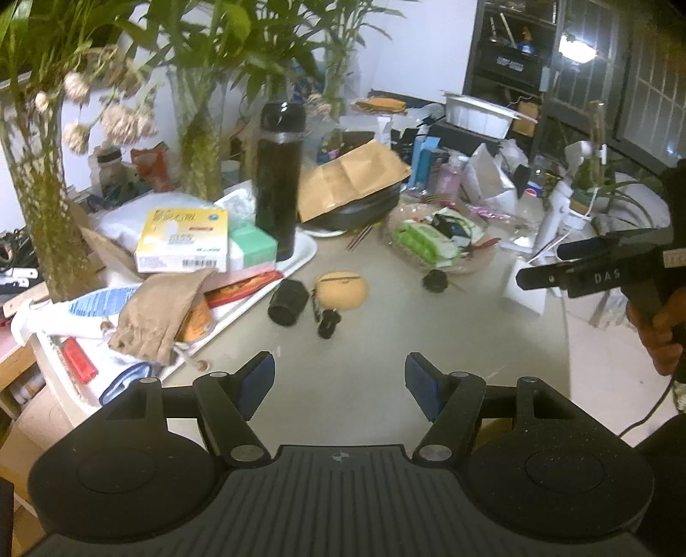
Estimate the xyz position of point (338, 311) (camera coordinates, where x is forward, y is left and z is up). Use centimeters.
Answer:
(42.3, 0.2, -3.5)

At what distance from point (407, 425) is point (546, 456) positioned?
272 millimetres

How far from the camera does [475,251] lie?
0.58 meters

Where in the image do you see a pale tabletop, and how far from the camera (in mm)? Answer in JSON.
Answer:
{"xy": [343, 342], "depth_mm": 381}

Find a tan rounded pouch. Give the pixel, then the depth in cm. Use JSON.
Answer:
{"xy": [341, 291], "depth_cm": 40.2}

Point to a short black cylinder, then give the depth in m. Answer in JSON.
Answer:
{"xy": [288, 303], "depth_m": 0.369}

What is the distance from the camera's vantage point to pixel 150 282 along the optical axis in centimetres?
30.3

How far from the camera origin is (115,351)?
0.25m

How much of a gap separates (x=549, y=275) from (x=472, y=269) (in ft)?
1.09

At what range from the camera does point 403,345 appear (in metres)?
0.39

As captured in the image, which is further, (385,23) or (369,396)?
(385,23)

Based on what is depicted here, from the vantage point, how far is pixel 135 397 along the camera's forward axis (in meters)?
0.08

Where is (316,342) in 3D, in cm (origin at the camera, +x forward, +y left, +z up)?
(37.6, 2.8, -6.9)

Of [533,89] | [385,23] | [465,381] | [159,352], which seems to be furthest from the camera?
[385,23]

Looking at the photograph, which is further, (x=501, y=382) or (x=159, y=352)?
(x=501, y=382)

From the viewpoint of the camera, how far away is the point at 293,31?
462mm

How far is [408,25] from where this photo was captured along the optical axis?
106.6cm

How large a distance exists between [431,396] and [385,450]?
4.8 centimetres

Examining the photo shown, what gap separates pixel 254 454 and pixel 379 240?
1.810 ft

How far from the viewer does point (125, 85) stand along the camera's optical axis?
14.6cm
